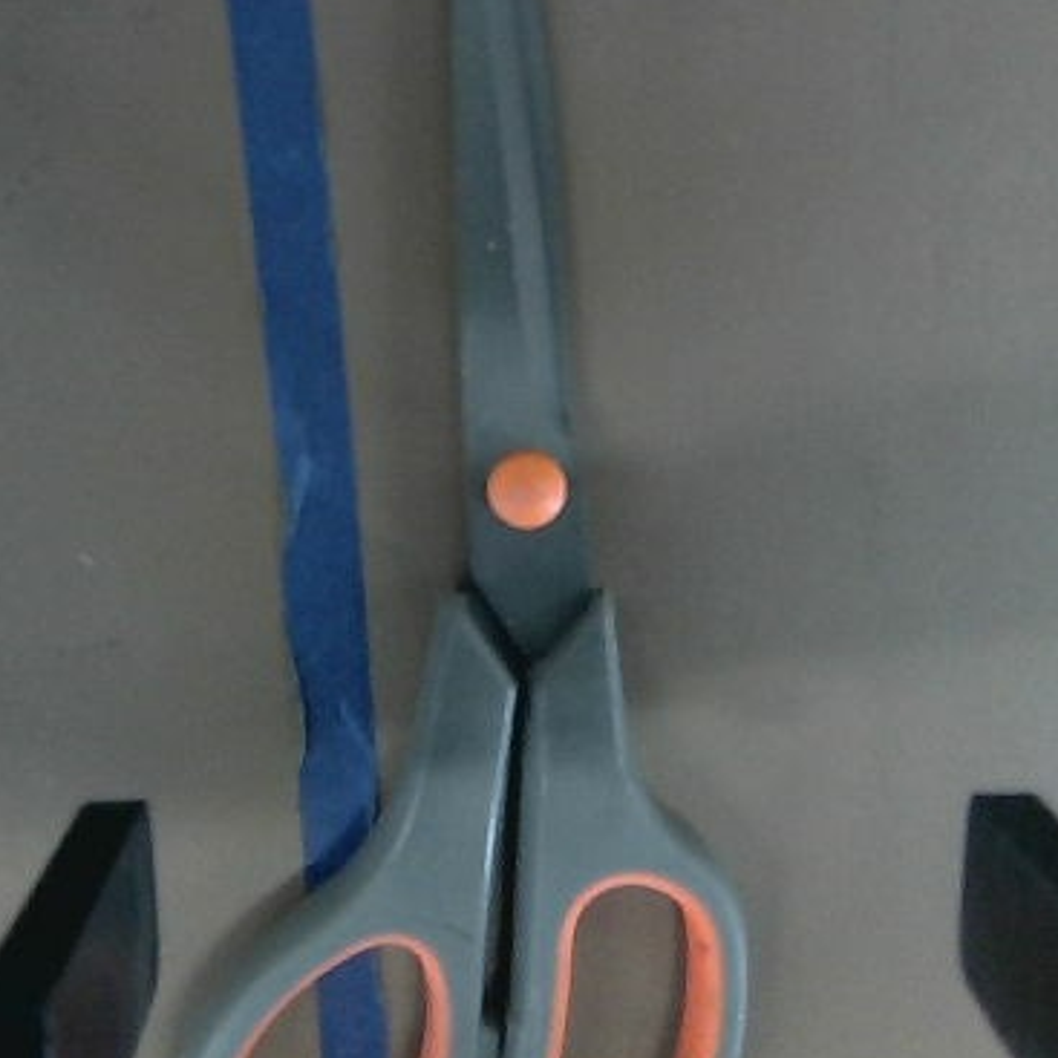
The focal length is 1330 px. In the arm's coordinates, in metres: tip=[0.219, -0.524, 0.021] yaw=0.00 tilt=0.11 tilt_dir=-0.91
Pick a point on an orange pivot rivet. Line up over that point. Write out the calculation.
Orange pivot rivet: pixel (526, 494)
Spot straight below the gripper: (527, 849)
Offset right in the picture ≈ 0.000 m
Offset up in the picture ≈ 0.049 m
Picture right, in the arm's axes = (cos(yaw), sin(yaw)) = (cos(0.00), sin(0.00)) = (1.000, 0.000)
Picture up, in the arm's axes = (-sin(yaw), cos(yaw)) = (0.000, 1.000)
Move = offset right * picture right + offset up * picture up = 0.000 * (1.000, 0.000) + 0.049 * (0.000, 1.000) = (0.000, 0.049) m
Goal = tip + move = (0.219, -0.524) + (0.000, 0.049) = (0.219, -0.475) m
Distance to move = sqrt(0.000^2 + 0.049^2) = 0.049 m
Lined up before moving (within 0.02 m)? 0.049 >= 0.02, so no
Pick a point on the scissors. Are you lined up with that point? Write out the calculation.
Scissors: pixel (517, 745)
Spot straight below the gripper: (527, 849)
Offset right in the picture ≈ -0.001 m
Offset up in the picture ≈ 0.014 m
Picture right, in the arm's axes = (cos(yaw), sin(yaw)) = (cos(0.00), sin(0.00)) = (1.000, 0.000)
Picture up, in the arm's axes = (-sin(yaw), cos(yaw)) = (0.000, 1.000)
Move = offset right * picture right + offset up * picture up = -0.001 * (1.000, 0.000) + 0.014 * (0.000, 1.000) = (-0.001, 0.014) m
Goal = tip + move = (0.219, -0.524) + (-0.001, 0.014) = (0.218, -0.510) m
Distance to move = sqrt((-0.001)^2 + 0.014^2) = 0.014 m
Lined up (within 0.02 m)? 0.014 < 0.02, so yes
